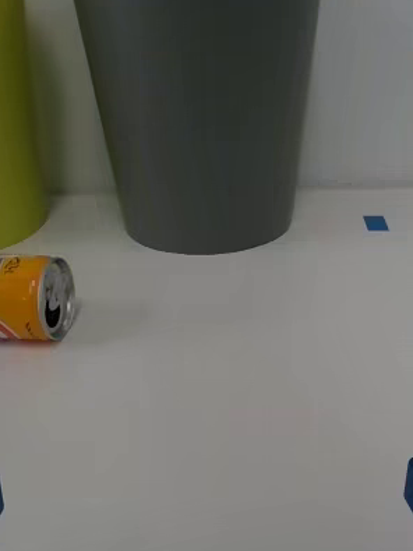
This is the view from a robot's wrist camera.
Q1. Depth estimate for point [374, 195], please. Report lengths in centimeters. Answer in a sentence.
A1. The distance from the camera to point [374, 195] is 57.9 cm.

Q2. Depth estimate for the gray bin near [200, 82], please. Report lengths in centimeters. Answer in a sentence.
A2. The distance from the camera to the gray bin near [200, 82] is 39.4 cm.

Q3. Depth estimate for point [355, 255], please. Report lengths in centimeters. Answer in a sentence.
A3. The distance from the camera to point [355, 255] is 45.0 cm.

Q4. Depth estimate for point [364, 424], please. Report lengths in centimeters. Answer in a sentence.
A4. The distance from the camera to point [364, 424] is 27.0 cm.

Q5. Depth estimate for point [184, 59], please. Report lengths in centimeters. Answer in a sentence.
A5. The distance from the camera to point [184, 59] is 38.6 cm.

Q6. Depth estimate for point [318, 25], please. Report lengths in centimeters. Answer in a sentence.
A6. The distance from the camera to point [318, 25] is 53.4 cm.

